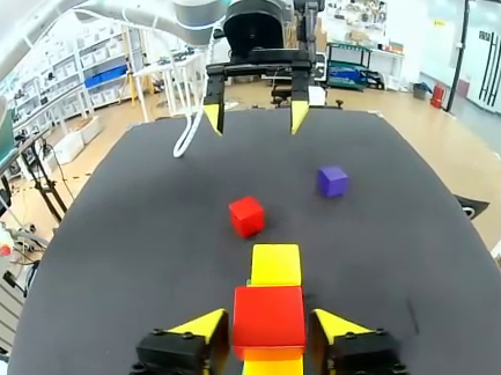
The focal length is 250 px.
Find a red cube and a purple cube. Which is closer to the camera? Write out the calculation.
Red cube: pixel (245, 212), depth ≈ 27.0 cm
Purple cube: pixel (331, 177), depth ≈ 31.7 cm
Depths: 27.0 < 31.7
Answer: red cube
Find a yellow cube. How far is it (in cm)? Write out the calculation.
Location: (277, 266)
Endpoints: (252, 265), (300, 265)
Span in the image = 300 - 252 = 48 px
Actual span ≈ 3.0 cm
Depth = focal length · actual span / span in the image = 250 · 3.0 / 48 = 15.6 cm
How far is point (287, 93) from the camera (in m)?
2.779
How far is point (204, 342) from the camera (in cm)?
7.4
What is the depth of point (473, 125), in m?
2.806
